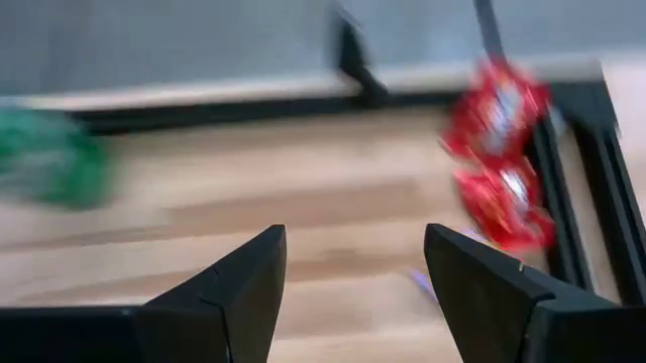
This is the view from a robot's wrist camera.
Question: What move in the plane at right angles to the fingers makes the tool tip face the red crinkly candy packet near (x=499, y=110) head-on?
Answer: right: 135 mm / up: 15 mm

Question: How far forward must the end effector still travel before its fingertips draw even with the red crinkly candy packet near (x=499, y=110)?
Answer: approx. 189 mm

